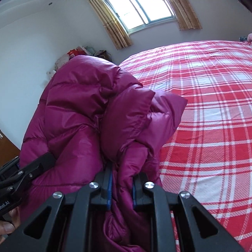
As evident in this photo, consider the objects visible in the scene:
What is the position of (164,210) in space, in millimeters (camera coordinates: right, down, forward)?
(22, 47, 51)

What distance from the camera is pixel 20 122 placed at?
136.1 cm

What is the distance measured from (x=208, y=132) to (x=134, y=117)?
0.442ft

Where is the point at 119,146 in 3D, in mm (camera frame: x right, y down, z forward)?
(-6, 18, 106)

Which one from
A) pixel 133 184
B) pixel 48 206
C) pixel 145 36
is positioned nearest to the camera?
pixel 48 206

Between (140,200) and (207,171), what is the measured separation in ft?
0.35

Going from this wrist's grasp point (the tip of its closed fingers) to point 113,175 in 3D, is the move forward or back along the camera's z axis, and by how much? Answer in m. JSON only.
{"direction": "back", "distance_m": 0.030}

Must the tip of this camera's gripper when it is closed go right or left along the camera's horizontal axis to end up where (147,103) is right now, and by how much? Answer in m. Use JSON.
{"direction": "right", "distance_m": 0.026}

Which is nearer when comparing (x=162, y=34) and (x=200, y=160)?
(x=200, y=160)

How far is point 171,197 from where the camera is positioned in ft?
0.22

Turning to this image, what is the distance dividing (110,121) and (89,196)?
2.76 inches

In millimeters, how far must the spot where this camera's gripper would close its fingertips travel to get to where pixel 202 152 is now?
116

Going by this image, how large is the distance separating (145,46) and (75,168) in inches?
84.16

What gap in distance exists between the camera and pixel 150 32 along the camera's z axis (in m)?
1.45

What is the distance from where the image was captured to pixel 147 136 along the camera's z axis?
4.24 inches

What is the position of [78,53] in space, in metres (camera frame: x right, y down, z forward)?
(-0.893, -1.422, 1.861)

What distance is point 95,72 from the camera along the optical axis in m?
0.12

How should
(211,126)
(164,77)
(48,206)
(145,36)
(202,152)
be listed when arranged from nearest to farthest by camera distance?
1. (48,206)
2. (202,152)
3. (211,126)
4. (164,77)
5. (145,36)

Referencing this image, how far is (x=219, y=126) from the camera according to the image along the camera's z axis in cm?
15.2

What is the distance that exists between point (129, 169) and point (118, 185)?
0.054 ft

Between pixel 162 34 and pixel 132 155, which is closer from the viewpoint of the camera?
pixel 132 155

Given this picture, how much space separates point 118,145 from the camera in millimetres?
107

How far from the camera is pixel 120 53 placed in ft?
6.39

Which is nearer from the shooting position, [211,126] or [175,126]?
[175,126]

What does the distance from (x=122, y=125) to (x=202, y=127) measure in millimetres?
144

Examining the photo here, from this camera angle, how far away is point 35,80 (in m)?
1.50

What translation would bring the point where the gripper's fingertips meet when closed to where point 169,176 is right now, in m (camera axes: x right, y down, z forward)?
(0.065, 0.023, 0.013)
